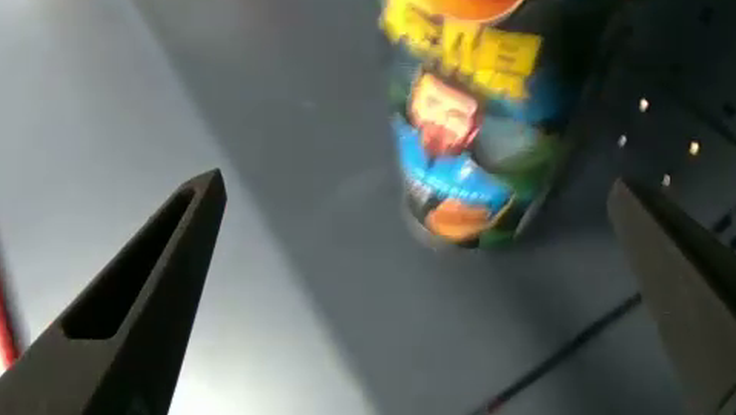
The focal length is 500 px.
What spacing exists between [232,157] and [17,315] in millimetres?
131

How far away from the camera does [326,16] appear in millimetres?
312

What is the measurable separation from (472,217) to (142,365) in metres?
0.15

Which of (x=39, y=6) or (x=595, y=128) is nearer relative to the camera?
(x=595, y=128)

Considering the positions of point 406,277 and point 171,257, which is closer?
point 171,257

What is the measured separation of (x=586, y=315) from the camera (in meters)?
0.22

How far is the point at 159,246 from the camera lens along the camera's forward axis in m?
0.10

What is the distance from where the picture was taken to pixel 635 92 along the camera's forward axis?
0.676 ft

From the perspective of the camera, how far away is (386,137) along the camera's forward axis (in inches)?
10.58

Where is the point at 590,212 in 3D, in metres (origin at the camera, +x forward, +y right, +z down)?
(0.241, 0.108, 0.003)

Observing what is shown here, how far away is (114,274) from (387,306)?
0.515 ft

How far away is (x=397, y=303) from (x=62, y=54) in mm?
270

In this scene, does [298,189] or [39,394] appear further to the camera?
[298,189]

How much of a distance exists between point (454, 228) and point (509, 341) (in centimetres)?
5.8

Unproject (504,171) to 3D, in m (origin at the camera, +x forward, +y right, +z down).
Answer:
(0.175, 0.048, -0.013)

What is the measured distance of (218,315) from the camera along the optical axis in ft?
0.79

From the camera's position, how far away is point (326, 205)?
0.840 ft

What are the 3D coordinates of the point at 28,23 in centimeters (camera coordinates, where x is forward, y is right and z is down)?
(34.4, -22.8, -12.4)

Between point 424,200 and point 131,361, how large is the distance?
14.2 centimetres

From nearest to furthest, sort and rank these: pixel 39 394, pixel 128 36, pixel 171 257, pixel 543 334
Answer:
pixel 39 394, pixel 171 257, pixel 543 334, pixel 128 36

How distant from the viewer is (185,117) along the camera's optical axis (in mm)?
293

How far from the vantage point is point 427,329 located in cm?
22.7

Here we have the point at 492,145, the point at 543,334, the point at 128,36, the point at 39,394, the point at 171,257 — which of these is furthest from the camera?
the point at 128,36
